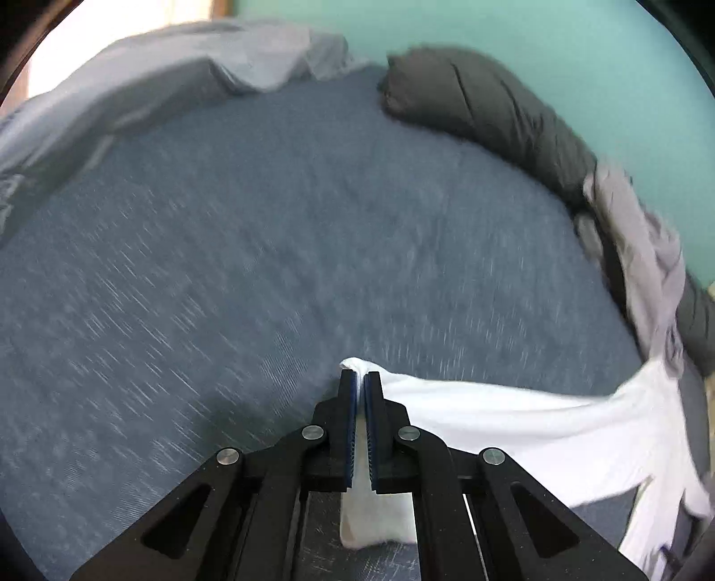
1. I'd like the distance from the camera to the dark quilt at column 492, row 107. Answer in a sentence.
The dark quilt at column 492, row 107 appears at a camera distance of 378 mm.
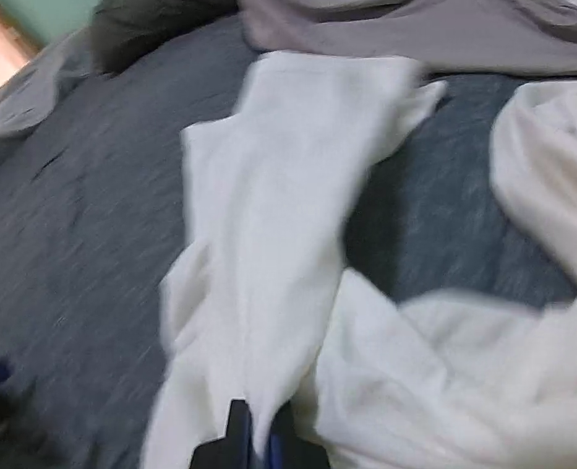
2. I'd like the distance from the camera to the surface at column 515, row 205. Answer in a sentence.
The surface at column 515, row 205 appears at a camera distance of 163 mm.
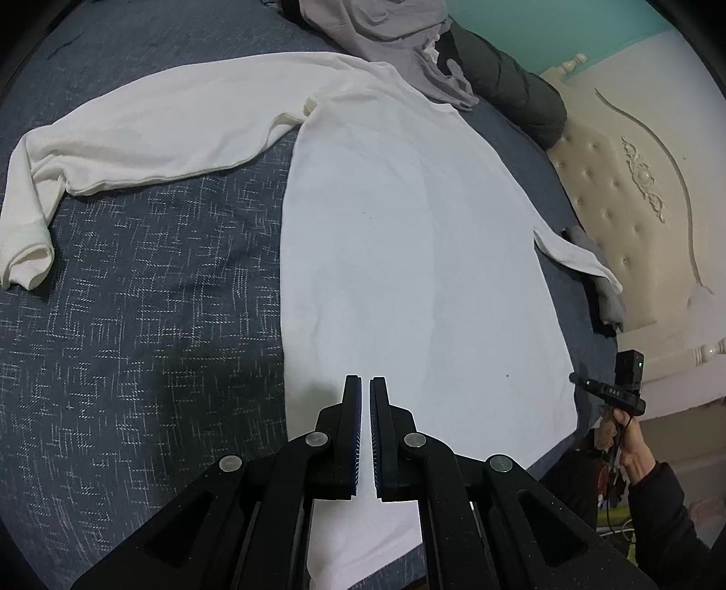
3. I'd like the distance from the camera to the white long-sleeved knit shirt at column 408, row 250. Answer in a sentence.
The white long-sleeved knit shirt at column 408, row 250 appears at a camera distance of 251 mm.
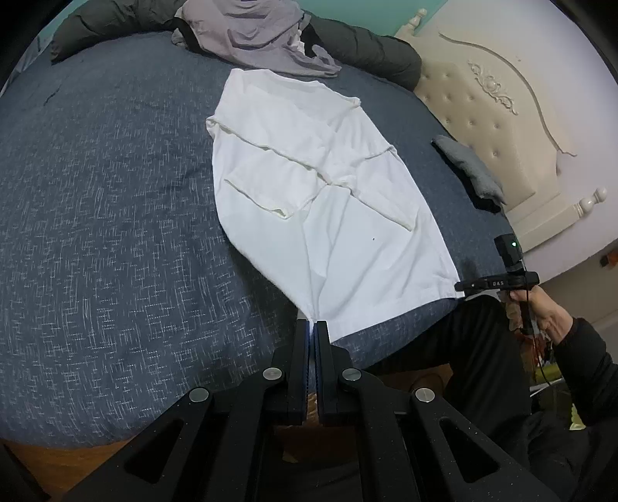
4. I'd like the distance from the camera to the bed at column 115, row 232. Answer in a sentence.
The bed at column 115, row 232 appears at a camera distance of 181 mm.
